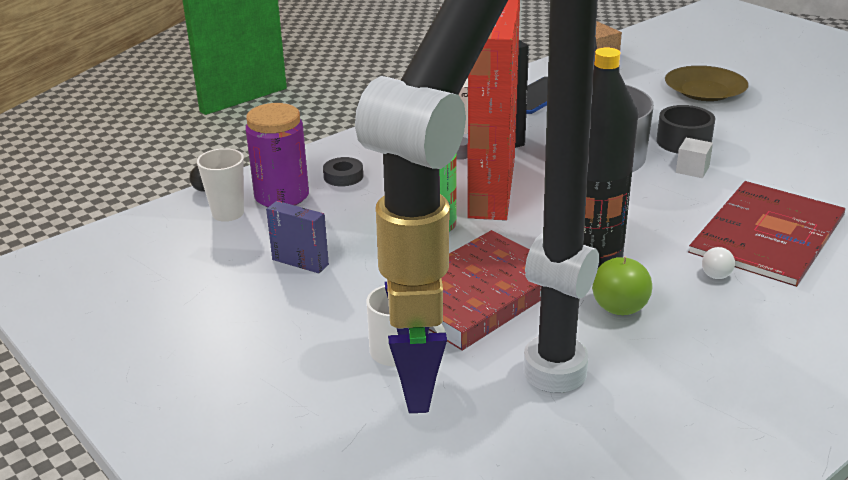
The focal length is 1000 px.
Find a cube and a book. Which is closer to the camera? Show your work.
Cube: at (694, 157), depth ≈ 156.9 cm
Book: at (770, 231), depth ≈ 142.2 cm
Depths: 142.2 < 156.9
Answer: book
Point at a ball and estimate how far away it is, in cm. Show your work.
Pixel: (718, 263)
Edge pixels: (702, 263), (734, 263)
Apparent size = 734 − 702 = 32 px
Physical size ≈ 4.1 cm
Distance from the camera = focal length × physical size / apparent size = 1000 × 4.1 / 32 = 128.1 cm
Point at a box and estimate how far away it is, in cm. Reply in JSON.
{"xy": [493, 119], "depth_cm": 139.7}
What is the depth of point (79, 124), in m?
3.685
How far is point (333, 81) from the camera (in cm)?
397.9
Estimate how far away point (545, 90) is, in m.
1.859
